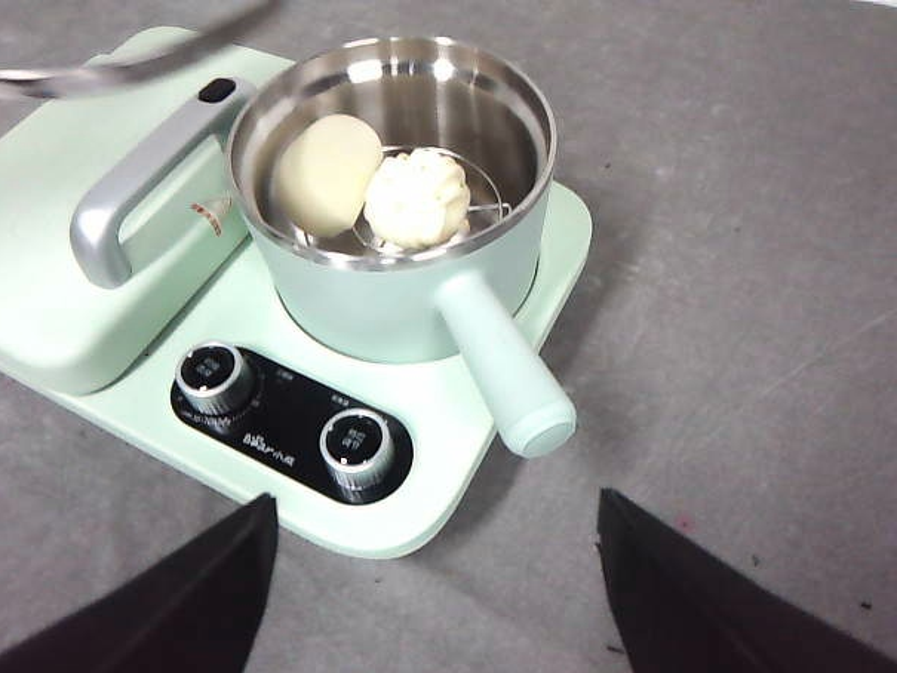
If the smooth block at (326, 174) slid straight toward the gripper, which way would it move across this image, right or left?
a. right b. left
Answer: a. right
Sorting the smooth block at (326, 174) and the steamer at (395, 289) by pixel row counted from the top, smallest first, which ends up first in the list: the smooth block at (326, 174) or the steamer at (395, 289)?
a. the smooth block b. the steamer
Answer: a. the smooth block
